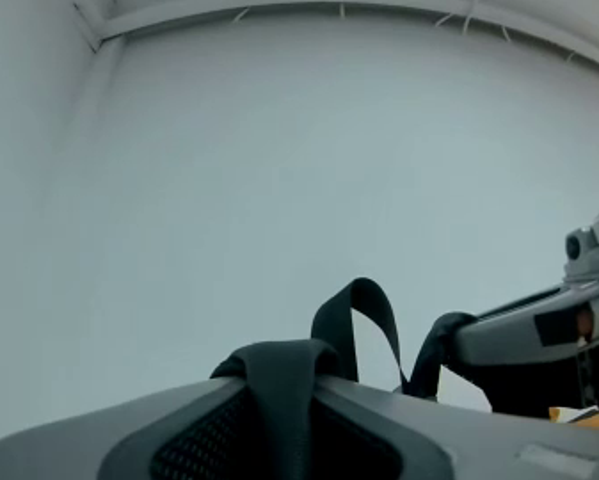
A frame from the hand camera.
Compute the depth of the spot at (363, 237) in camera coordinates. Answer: 965 millimeters
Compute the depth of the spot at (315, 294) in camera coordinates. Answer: 902 millimeters
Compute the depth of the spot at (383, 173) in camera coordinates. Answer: 1043 millimeters
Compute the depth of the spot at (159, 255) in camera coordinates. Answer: 924 millimeters
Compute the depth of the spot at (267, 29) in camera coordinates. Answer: 1319 millimeters
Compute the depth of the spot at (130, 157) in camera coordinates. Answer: 1051 millimeters
